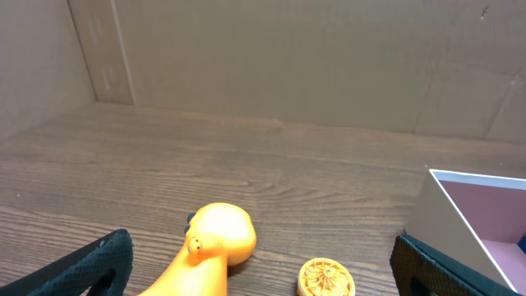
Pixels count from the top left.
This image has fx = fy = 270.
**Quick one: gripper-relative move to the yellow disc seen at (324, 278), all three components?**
right by 57 mm; down by 145 mm; forward by 99 mm

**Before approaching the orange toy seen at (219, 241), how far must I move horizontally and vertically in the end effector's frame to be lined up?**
left by 38 mm; down by 103 mm

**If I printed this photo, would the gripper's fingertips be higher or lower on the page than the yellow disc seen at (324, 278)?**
higher

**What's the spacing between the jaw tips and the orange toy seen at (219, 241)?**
150 mm

